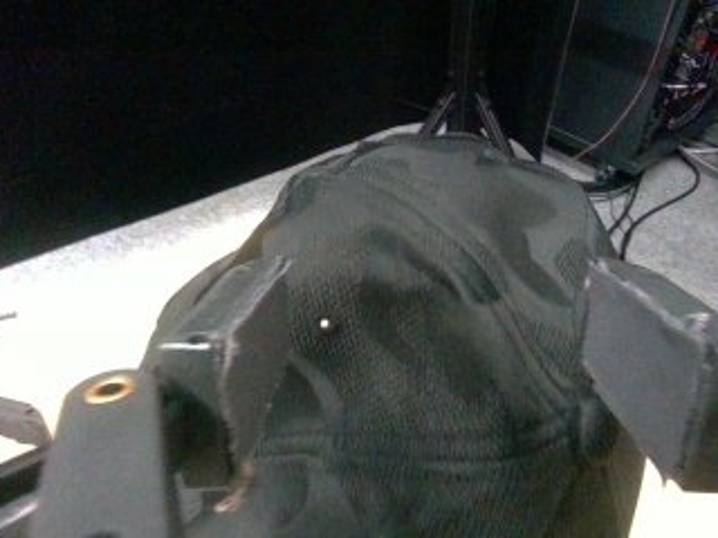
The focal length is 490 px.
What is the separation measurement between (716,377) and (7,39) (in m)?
1.088

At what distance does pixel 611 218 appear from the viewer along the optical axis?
145.1 cm

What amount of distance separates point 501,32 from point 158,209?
1022 millimetres

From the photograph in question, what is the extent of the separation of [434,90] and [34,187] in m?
1.099

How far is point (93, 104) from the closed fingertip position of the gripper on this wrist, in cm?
107.0

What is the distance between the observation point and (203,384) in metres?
0.070

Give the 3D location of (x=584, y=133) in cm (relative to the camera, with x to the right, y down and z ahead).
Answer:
(73.8, -44.4, 154.8)

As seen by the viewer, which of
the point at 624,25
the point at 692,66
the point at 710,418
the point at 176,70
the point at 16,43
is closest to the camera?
the point at 710,418

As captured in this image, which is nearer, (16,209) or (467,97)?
(16,209)

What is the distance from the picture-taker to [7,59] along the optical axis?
86.3 centimetres

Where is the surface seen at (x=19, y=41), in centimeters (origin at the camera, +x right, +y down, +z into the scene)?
(-57.6, -38.8, 85.8)

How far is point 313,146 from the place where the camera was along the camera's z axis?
1356mm

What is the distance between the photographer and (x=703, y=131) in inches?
67.43

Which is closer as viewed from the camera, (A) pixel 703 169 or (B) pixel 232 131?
(B) pixel 232 131

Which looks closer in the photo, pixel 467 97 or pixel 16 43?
pixel 16 43

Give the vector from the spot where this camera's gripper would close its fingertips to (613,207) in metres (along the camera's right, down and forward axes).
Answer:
(0.786, -0.201, 1.374)

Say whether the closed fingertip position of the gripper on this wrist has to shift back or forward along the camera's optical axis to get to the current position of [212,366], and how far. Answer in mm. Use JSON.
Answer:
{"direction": "back", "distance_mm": 43}

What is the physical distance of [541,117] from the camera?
1.320m

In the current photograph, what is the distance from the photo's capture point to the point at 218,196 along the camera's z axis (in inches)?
46.60

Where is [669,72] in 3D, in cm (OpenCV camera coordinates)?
(98.1, -62.0, 147.2)

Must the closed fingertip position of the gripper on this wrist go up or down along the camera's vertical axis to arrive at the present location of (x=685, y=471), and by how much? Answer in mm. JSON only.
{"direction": "down", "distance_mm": 24}

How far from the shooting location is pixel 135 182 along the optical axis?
111.5 cm

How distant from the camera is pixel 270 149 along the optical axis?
1276 millimetres

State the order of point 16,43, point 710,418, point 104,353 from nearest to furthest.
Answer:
point 710,418, point 104,353, point 16,43

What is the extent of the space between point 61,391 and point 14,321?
0.365 ft

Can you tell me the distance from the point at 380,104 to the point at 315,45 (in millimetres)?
289

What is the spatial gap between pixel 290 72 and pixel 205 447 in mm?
1237
